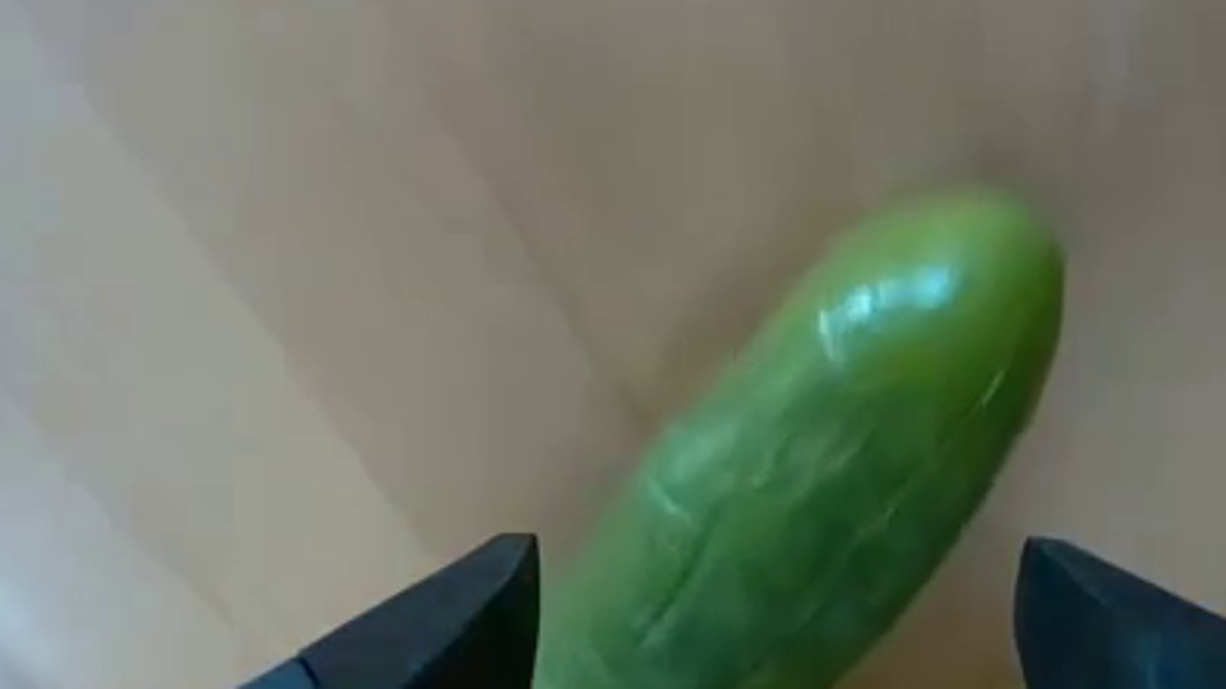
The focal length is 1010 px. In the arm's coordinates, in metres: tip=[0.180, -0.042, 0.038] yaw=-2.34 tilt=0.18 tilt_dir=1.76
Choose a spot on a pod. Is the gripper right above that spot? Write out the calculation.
Pod: pixel (793, 537)
Going straight down, the gripper lands at: (790, 487)
Offset right in the image ≈ 0.001 m
Offset up in the image ≈ -0.008 m
Image right, in the arm's axes = (cos(yaw), sin(yaw)) = (cos(-2.34), sin(-2.34)) = (-0.696, -0.718)
Image up, in the arm's axes = (-sin(yaw), cos(yaw)) = (0.718, -0.696)
Move = offset right × image right + offset up × image up = 0.001 × (-0.696, -0.718) + (-0.008) × (0.718, -0.696) = (-0.006, 0.005) m
New position = tip + move = (0.180, -0.042) + (-0.006, 0.005) = (0.174, -0.037) m
Distance to move = √((-0.006)² + 0.005²) = 0.008 m
Lined up (within 0.02 m)? 0.008 < 0.02, so yes
